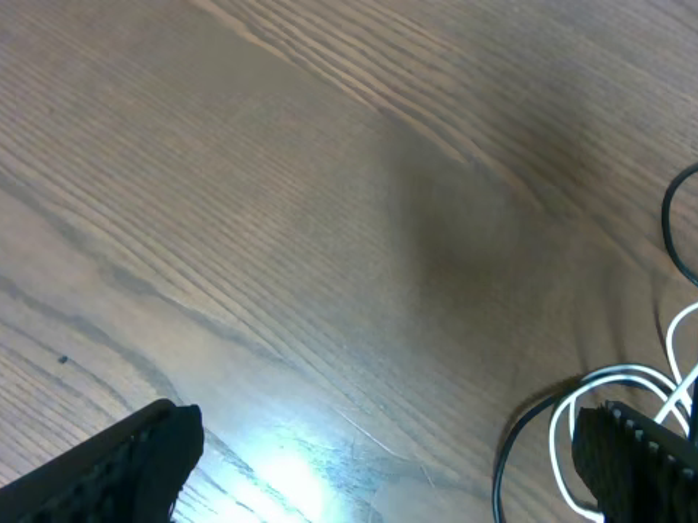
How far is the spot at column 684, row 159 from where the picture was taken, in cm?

31.9 cm

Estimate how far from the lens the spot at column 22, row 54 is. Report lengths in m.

0.377 m

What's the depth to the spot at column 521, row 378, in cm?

29.8 cm

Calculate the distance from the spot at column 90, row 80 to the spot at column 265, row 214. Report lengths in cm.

17.2 cm

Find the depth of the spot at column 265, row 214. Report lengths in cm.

33.5 cm

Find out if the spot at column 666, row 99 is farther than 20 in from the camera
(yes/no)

no

